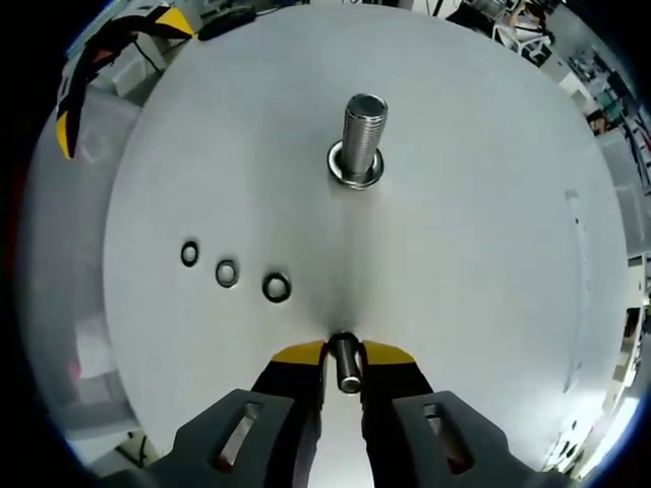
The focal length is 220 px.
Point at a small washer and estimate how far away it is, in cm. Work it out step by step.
Position in the image: (277, 287)
Edge pixels: (269, 273), (283, 301)
Size in pixels = √((283 - 269)² + (301 - 273)²) = 31 px
Physical size ≈ 2.0 cm
Depth = focal length · physical size / size in pixels = 220 · 2.0 / 31 = 14.2 cm
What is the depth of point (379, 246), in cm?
13.9
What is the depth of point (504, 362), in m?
0.13
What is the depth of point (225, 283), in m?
0.13
